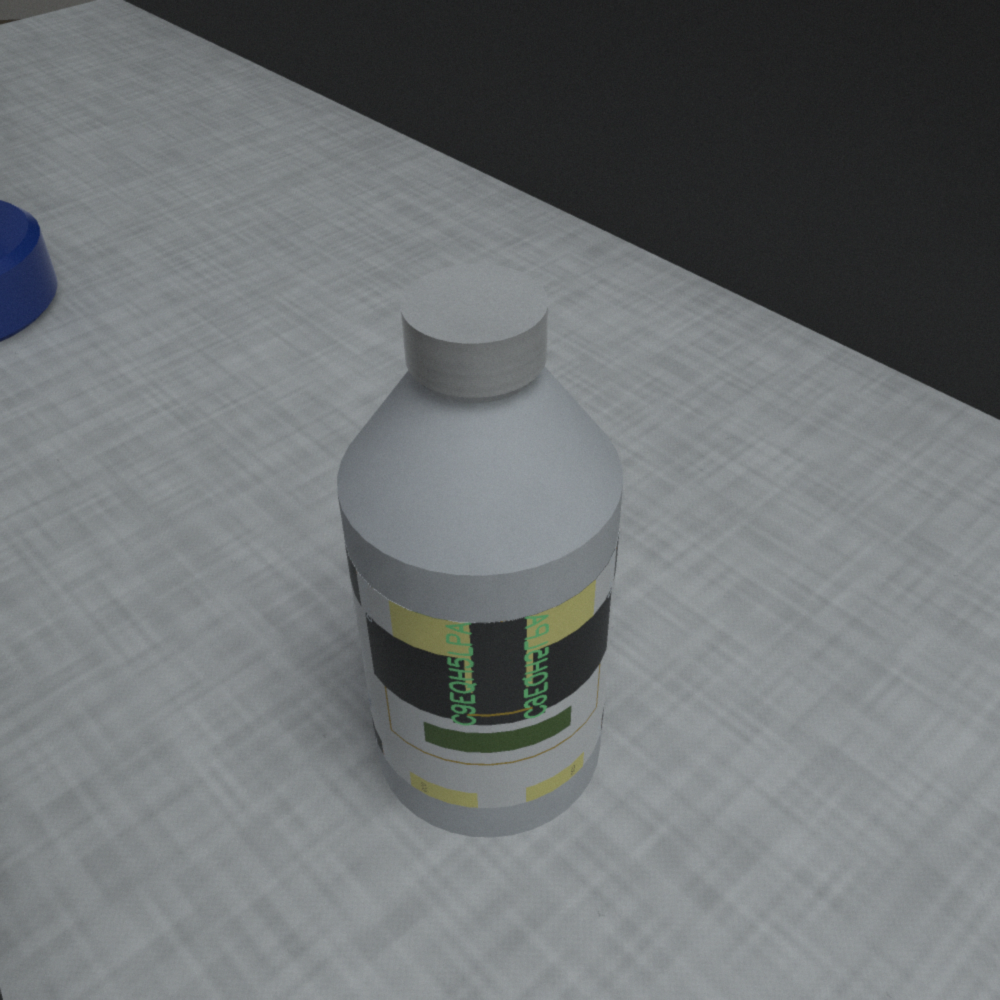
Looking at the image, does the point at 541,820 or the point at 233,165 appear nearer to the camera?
the point at 541,820

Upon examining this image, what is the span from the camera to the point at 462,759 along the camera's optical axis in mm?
269

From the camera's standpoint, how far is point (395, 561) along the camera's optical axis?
0.747ft

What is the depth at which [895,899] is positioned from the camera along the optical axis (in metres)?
0.279

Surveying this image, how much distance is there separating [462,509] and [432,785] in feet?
0.314

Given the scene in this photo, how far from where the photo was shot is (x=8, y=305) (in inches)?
18.40

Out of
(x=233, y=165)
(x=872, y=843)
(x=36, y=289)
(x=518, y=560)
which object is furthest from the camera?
(x=233, y=165)

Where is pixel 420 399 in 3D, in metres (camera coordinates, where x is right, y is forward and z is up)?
(-0.017, 0.223, 0.021)

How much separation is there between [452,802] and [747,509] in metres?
0.166

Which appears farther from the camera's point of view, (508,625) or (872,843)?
(872,843)

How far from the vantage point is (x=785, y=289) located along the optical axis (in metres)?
0.475

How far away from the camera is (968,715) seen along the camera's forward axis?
32.1 cm

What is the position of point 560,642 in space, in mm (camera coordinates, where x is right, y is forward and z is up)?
(14, 246, -33)

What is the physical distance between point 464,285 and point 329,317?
27.8 cm

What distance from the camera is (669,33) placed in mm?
456

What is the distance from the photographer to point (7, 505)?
0.396 meters

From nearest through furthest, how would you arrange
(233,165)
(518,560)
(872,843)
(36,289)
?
(518,560), (872,843), (36,289), (233,165)

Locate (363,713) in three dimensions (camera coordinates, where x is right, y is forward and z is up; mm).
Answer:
(-42, 325, -65)

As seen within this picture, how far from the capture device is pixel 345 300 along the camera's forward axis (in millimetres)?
498

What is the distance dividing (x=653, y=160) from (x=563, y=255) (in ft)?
0.204

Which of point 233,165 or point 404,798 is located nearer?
point 404,798

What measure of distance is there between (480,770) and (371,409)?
202 millimetres

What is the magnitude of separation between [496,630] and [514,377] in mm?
58
